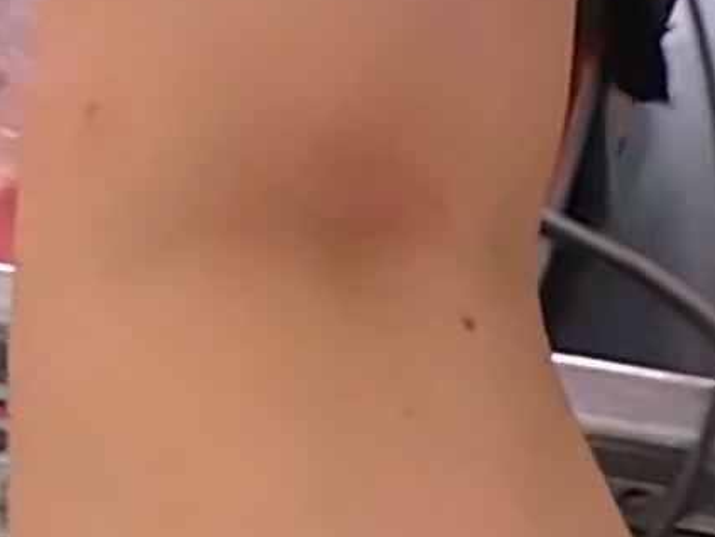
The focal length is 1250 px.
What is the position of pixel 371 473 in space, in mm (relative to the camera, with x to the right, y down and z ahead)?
(2, 22, 136)

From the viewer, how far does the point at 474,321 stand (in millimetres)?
155

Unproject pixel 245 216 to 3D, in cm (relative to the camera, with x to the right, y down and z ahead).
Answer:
(-1.2, -0.6, 14.3)

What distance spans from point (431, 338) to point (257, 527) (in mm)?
31

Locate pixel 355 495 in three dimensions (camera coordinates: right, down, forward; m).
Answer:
(0.000, 0.024, 0.135)

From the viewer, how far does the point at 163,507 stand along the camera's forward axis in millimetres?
137

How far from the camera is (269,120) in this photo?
0.141 metres

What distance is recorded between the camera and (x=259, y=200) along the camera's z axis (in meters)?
0.142

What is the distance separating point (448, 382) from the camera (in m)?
0.147

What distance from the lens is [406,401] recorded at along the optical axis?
0.142m

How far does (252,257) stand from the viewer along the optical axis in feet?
0.467

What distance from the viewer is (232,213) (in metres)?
0.143

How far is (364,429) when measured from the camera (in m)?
0.138
